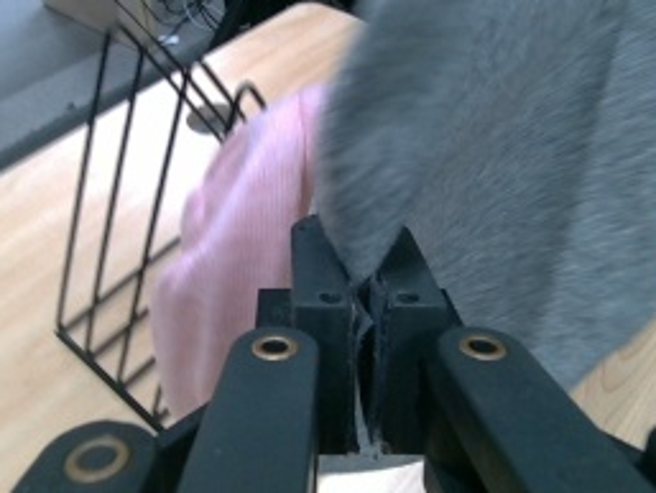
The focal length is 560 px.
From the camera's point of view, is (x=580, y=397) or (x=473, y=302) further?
(x=580, y=397)

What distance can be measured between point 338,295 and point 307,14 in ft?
2.08

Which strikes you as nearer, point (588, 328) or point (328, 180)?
point (328, 180)

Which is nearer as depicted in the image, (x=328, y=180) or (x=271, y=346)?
(x=271, y=346)

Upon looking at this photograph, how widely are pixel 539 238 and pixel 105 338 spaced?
0.29m

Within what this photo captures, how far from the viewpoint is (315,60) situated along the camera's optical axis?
1.915 ft

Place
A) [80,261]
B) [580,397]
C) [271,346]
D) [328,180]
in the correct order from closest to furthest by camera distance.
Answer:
1. [271,346]
2. [328,180]
3. [580,397]
4. [80,261]

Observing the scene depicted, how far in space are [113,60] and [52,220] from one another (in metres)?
1.41

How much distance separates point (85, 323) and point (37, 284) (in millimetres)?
53

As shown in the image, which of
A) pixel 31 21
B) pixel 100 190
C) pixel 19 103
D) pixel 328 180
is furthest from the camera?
pixel 31 21

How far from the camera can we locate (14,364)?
33.6 cm

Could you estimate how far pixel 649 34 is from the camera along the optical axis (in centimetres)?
11.3

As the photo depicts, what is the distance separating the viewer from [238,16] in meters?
1.46

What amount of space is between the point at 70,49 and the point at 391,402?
1.88 m

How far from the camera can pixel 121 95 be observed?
1.51 m

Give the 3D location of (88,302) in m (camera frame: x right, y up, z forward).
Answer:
(-0.165, -0.038, 0.371)

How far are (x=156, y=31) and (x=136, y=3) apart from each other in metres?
0.11

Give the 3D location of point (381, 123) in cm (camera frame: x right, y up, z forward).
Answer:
(0.9, 2.0, 9.2)

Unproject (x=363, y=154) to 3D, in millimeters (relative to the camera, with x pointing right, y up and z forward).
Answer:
(6, 15, 93)

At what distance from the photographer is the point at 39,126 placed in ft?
4.62

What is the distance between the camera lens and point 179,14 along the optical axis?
1827 mm

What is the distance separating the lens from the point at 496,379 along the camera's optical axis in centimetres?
6.8

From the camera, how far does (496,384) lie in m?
0.07
